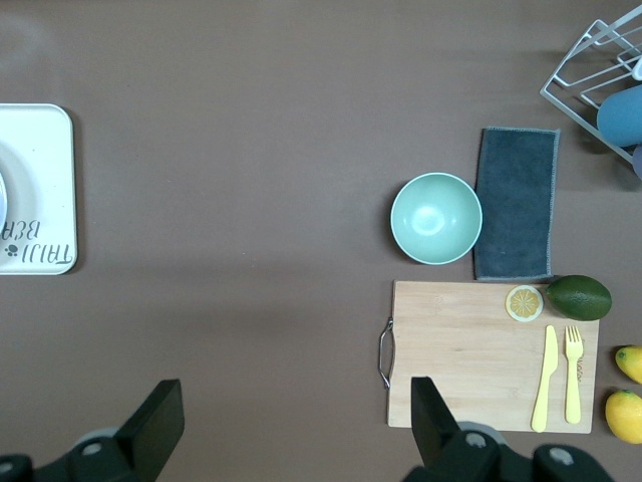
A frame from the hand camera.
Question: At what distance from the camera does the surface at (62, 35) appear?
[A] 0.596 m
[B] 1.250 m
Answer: A

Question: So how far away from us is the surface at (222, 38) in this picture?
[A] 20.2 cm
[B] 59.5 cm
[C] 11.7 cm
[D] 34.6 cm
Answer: B

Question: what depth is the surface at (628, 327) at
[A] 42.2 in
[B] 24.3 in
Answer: B

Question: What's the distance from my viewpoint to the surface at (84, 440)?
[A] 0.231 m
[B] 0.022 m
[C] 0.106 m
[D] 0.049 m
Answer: C

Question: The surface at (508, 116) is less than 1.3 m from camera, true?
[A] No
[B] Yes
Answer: B

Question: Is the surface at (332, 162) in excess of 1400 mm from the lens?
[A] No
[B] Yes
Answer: A

